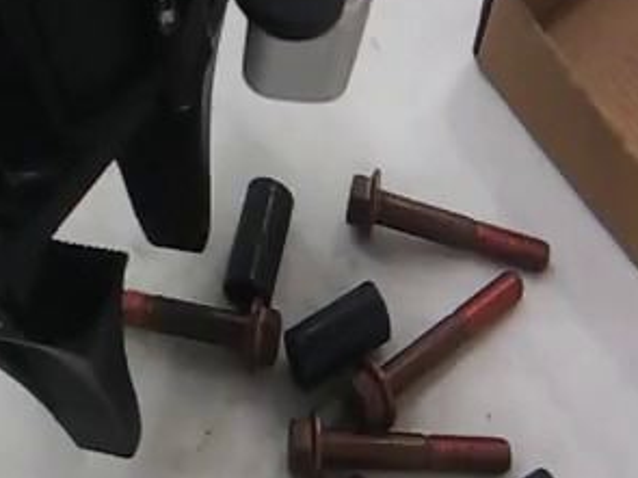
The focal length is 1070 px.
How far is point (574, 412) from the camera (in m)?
0.31
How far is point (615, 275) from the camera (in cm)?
33.1
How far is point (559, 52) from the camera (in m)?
0.33
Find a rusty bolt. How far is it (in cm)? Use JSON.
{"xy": [321, 448], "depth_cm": 29.4}
